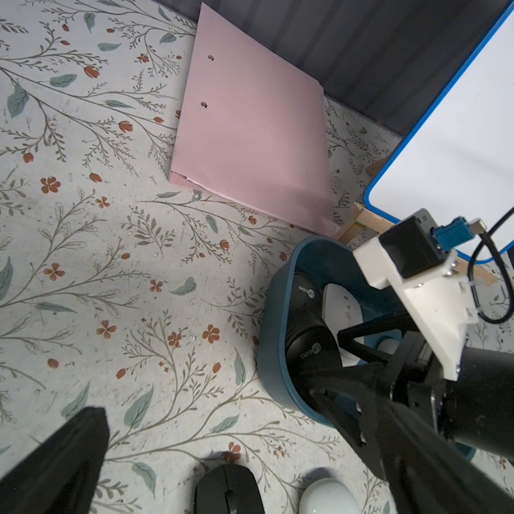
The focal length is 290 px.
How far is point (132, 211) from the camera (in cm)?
28.9
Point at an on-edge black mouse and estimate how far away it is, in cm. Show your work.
Pixel: (226, 493)
Opposite edges: (195, 489), (258, 489)
Size in the image = 258 − 195 = 63 px
True size ≈ 5.1 cm
Distance = focal length × true size ÷ size in the image = 290 × 5.1 ÷ 63 = 23.5 cm
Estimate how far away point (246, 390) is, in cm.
27.3
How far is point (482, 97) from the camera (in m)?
0.255
